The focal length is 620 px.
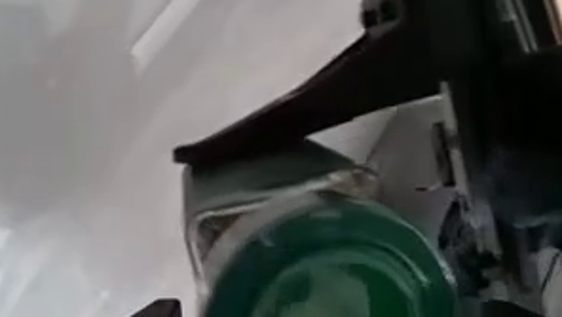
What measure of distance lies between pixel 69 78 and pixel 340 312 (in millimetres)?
207

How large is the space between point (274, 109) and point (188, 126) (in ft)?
0.512

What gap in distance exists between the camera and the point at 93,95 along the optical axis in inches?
11.17

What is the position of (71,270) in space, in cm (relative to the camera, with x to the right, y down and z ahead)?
(-9.5, 5.1, 27.4)

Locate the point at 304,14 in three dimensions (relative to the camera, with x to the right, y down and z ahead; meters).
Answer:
(0.014, -0.086, 0.383)

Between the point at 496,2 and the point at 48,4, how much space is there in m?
0.191

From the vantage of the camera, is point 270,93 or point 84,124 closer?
point 84,124

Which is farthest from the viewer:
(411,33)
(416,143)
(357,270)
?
(416,143)

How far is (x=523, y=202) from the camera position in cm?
16.4

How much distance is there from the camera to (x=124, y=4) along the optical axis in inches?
11.63

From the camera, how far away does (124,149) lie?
0.295 m

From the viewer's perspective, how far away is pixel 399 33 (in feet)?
0.524

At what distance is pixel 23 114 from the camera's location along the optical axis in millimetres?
260

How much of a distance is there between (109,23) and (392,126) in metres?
0.214

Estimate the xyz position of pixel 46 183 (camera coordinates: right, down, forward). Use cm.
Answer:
(-10.2, 1.1, 26.7)

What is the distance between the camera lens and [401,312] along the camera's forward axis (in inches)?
4.22

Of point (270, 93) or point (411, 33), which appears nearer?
point (411, 33)

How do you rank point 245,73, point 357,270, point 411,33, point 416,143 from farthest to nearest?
point 416,143 > point 245,73 > point 411,33 > point 357,270

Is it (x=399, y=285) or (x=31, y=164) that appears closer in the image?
(x=399, y=285)

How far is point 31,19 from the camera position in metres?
0.263

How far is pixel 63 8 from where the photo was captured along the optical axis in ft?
0.898

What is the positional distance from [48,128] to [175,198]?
0.243ft

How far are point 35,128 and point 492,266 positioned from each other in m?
0.193
